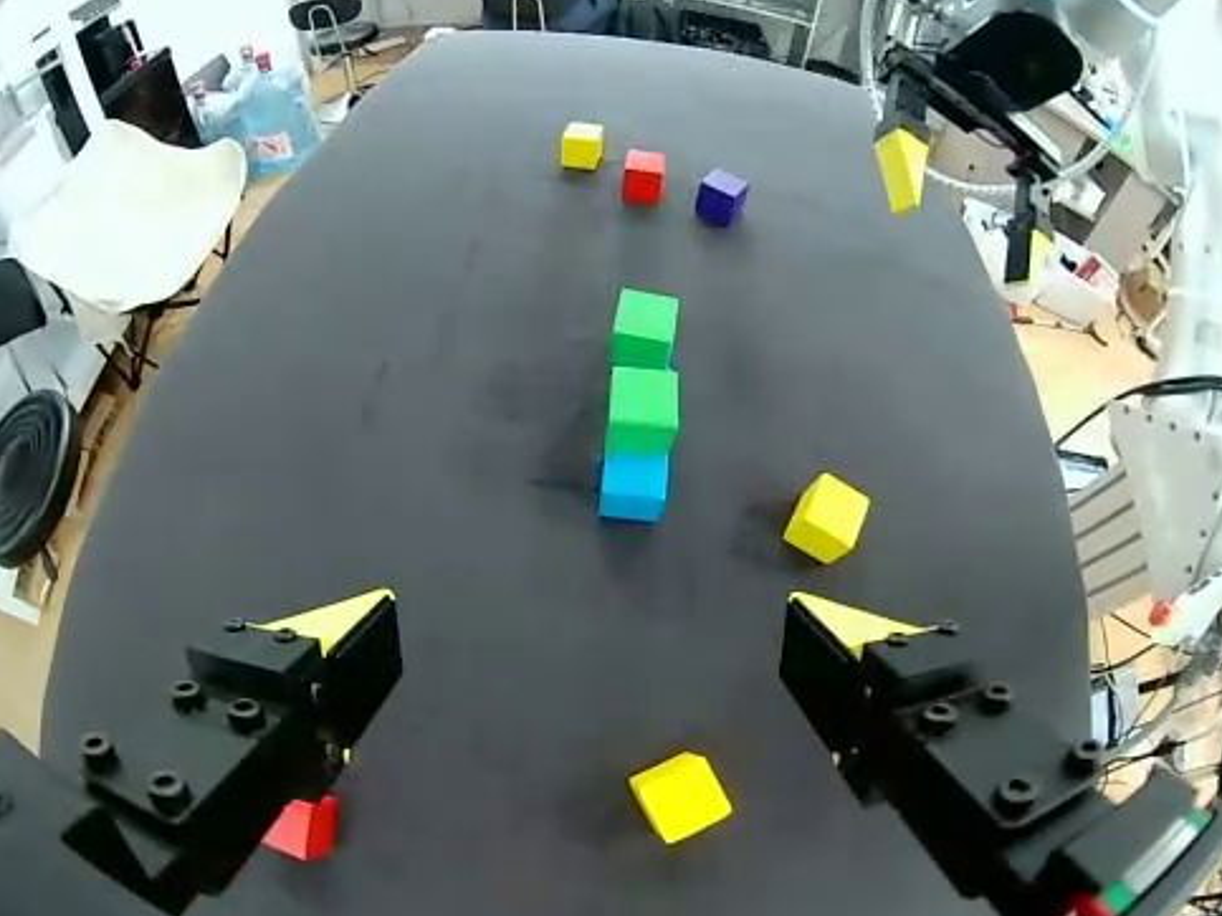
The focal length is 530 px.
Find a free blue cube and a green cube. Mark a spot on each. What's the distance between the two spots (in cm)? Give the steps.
Free blue cube: at (633, 476), depth ≈ 24.6 cm
Green cube: at (641, 393), depth ≈ 23.6 cm
Offset across the image ≈ 3.9 cm
Depth offset = 24.6 − 23.6 = 1.0 cm
Total distance = √(offset across the image² + depth offset²) = √(3.9² + 1.0²) = 4.0 cm
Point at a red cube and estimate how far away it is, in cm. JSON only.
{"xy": [646, 165], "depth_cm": 38.5}
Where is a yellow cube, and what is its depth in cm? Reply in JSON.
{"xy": [679, 793], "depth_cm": 17.0}
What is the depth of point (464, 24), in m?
2.54
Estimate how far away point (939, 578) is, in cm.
25.0
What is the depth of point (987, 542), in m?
0.26
